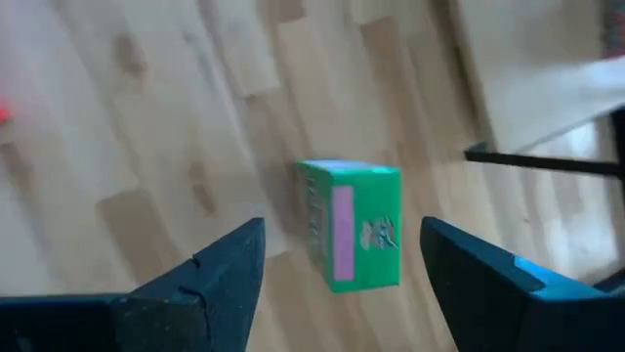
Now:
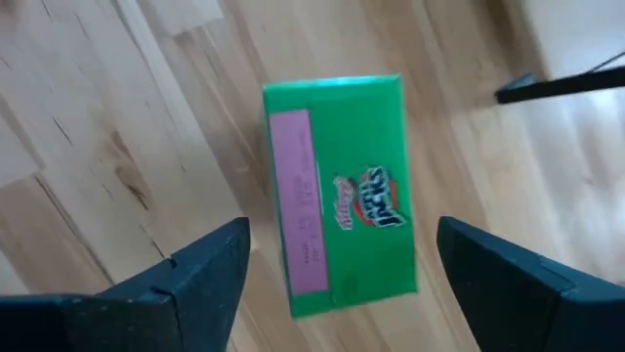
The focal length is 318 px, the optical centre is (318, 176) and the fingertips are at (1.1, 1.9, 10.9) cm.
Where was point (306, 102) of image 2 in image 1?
[352, 181]
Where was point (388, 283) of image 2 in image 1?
[384, 278]
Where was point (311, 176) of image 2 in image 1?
[351, 219]
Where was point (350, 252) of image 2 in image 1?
[367, 261]
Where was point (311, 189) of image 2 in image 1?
[350, 226]
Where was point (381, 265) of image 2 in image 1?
[382, 268]
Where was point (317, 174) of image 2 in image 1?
[354, 219]
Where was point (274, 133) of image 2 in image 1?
[335, 196]
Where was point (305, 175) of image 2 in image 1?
[348, 219]
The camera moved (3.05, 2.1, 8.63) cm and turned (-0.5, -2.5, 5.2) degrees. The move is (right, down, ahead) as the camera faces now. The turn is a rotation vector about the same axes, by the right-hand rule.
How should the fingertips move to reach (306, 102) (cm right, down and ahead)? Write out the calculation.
In image 1: (352, 181)
Lens distortion: small
Without the rotation = (352, 181) rotated by (0.5, 2.5, -5.2) degrees = (366, 174)
Disparity in y = 174 − 102 = 72 px
Pixels from centre = 174 − 176 = -2 px
Depth = (focal length × move down − pixels from centre × move ahead) / disparity = (318 × 2.1 − (-2) × 8.63) / 72 = (667.8 − (-17.26)) / 72 = 685.06 / 72 = 9.5 cm
Right of the camera = (x − centre x) × depth / focal length = (306 − 318) × 9.5 / 318 = -0.4 cm
Down from the camera = (y − centre y) × depth / focal length = (102 − 176) × 9.5 / 318 = -2.2 cm
From the fingertips = (right, down, depth) − fingertips = (-0.4, -2.2, 9.5) − (1.1, 1.9, 10.9) = (-1.5, -4.1, -1.4) cm
Would the fingertips close on that exact spot? no
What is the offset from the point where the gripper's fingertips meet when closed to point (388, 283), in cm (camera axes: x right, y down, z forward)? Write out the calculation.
In image 1: (384, 278)
Lens distortion: small
Without the rotation = (384, 278) rotated by (0.5, 2.5, -5.2) degrees = (407, 269)
Disparity in x = 407 − 388 = 19 px
Pixels from centre = 407 − 318 = 89 px
Depth = (focal length × move right − pixels from centre × move ahead) / disparity = (318 × 3.05 − 89 × 8.63) / 19 = (969.9 − 768.07) / 19 = 201.83 / 19 = 10.6 cm
Right of the camera = (x − centre x) × depth / focal length = (388 − 318) × 10.6 / 318 = 2.3 cm
Down from the camera = (y − centre y) × depth / focal length = (283 − 176) × 10.6 / 318 = 3.6 cm
From the fingertips = (right, down, depth) − fingertips = (2.3, 3.6, 10.6) − (1.1, 1.9, 10.9) = (1.2, 1.7, -0.3) cm
Would the fingertips close on that exact spot? maybe
